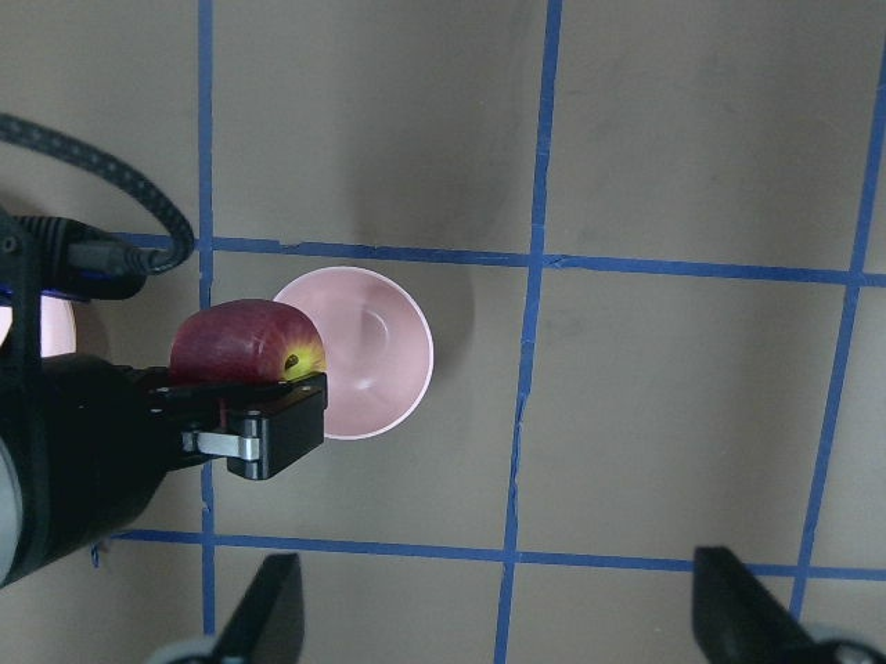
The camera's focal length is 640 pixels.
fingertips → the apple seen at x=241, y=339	174 mm
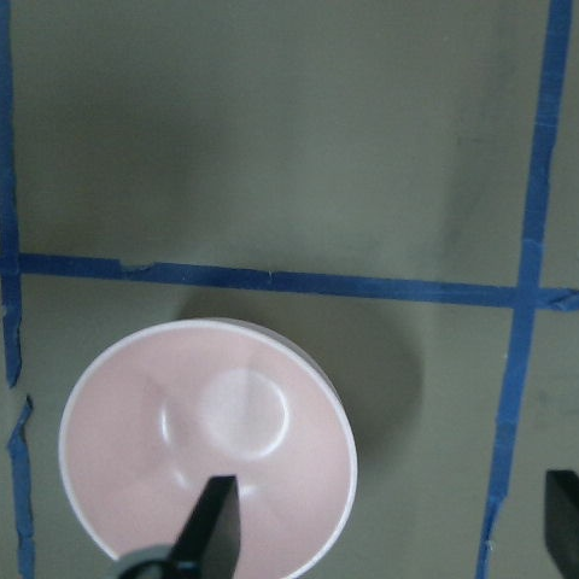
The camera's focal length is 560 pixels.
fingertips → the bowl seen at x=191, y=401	140 mm
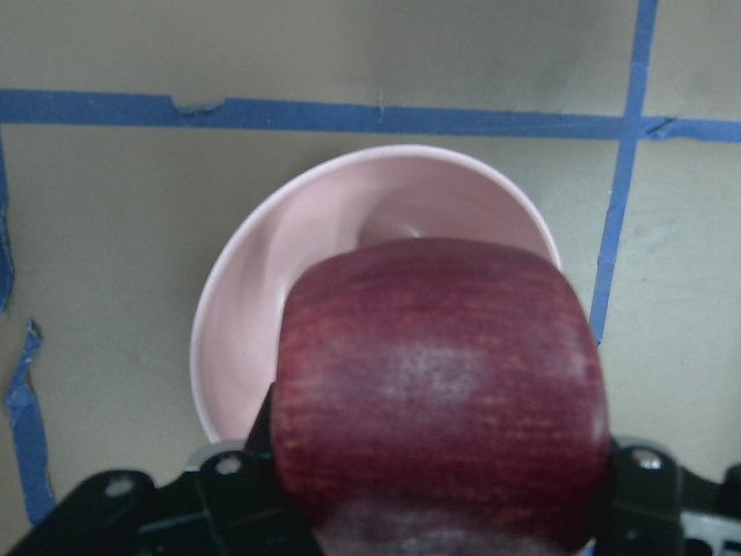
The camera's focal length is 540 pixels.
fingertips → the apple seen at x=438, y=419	55 mm
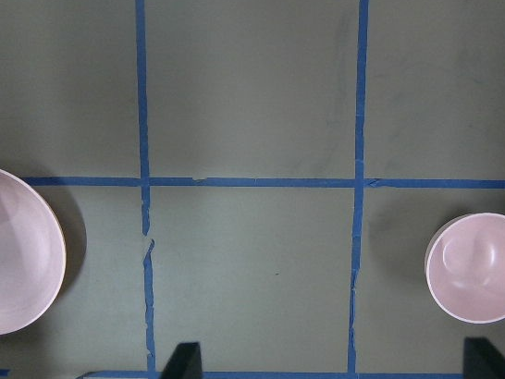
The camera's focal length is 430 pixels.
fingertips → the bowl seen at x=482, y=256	397 mm
